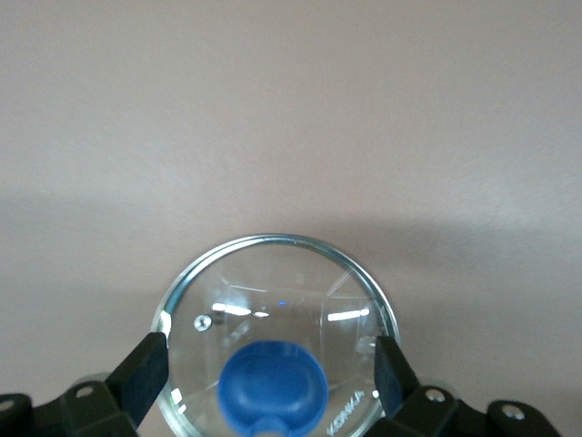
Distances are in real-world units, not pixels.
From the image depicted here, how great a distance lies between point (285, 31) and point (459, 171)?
157 millimetres

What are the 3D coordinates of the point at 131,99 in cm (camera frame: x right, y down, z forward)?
(-11.3, -8.5, 24.3)

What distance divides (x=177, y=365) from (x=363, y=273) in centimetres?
14.6

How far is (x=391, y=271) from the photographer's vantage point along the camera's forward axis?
249mm

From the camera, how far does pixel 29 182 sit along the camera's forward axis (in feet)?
0.799

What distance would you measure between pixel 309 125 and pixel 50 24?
191 millimetres

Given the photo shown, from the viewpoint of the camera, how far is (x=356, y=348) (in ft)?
0.818

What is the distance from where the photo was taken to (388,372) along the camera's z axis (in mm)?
128

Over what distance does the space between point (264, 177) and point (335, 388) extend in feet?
0.518

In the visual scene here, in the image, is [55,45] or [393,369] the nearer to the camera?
[393,369]

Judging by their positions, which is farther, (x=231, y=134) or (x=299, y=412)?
(x=231, y=134)

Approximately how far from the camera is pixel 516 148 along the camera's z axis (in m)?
0.248

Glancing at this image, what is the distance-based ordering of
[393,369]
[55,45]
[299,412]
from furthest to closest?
[55,45] → [299,412] → [393,369]

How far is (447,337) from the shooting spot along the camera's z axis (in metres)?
0.251

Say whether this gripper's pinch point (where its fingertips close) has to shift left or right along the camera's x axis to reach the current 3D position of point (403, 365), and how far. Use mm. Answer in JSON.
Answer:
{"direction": "right", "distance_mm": 49}

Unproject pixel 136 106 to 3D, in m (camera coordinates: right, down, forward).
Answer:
(-0.109, -0.080, 0.243)

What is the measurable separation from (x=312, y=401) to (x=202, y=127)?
0.615ft

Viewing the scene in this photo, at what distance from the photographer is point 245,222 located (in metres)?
0.247

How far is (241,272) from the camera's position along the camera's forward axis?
0.247 meters

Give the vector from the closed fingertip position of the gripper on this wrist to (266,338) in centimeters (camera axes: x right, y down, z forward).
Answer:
(-0.9, 1.9, 8.4)

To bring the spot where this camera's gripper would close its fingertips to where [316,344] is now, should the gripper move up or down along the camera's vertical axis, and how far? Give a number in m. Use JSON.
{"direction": "down", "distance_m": 0.024}

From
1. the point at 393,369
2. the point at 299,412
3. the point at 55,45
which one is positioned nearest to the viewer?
the point at 393,369

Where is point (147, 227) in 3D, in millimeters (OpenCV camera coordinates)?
(-102, 3, 246)

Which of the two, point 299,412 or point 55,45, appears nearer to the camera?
point 299,412

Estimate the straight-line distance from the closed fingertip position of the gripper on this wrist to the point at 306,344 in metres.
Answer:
0.090

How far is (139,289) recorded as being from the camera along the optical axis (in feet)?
0.810

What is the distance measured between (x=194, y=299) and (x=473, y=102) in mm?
241
